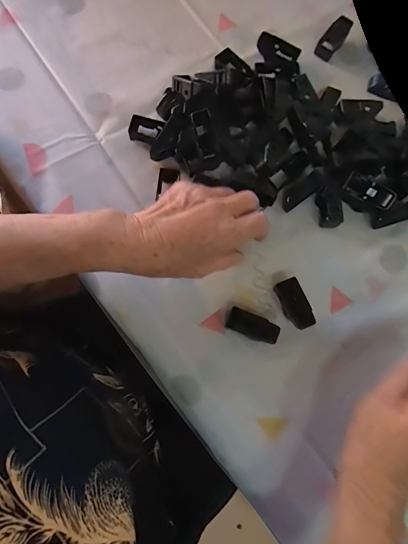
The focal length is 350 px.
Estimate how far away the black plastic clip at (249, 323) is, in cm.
34.3
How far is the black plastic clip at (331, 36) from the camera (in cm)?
41.4
